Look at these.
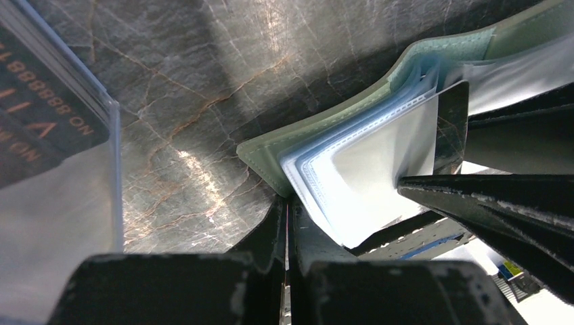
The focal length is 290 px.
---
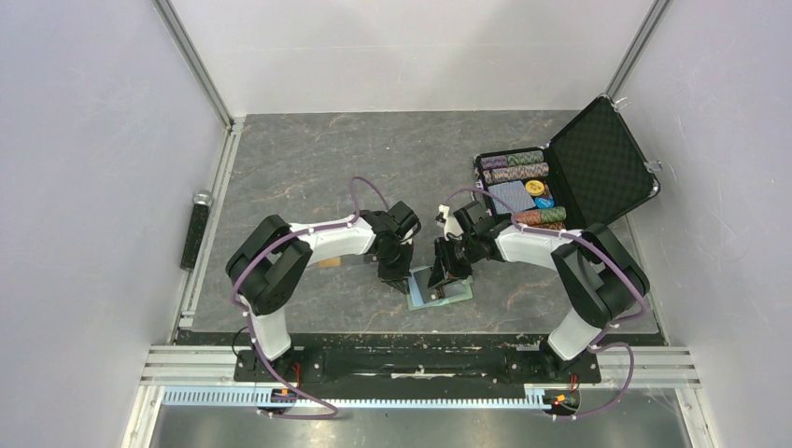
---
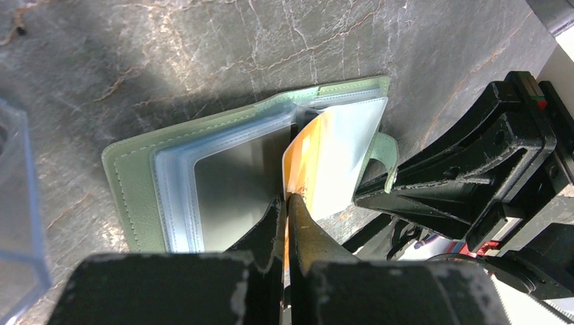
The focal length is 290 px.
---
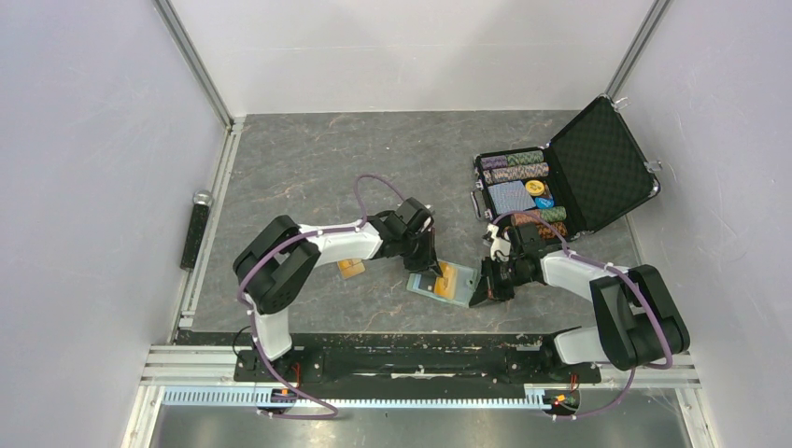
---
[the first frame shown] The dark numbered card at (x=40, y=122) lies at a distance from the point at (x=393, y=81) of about 10.8 cm.
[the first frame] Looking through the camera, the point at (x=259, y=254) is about 7.6 cm away.
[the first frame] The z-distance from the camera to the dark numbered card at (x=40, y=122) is 6.6 cm.
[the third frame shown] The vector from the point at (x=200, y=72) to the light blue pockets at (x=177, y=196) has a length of 5.7 cm.
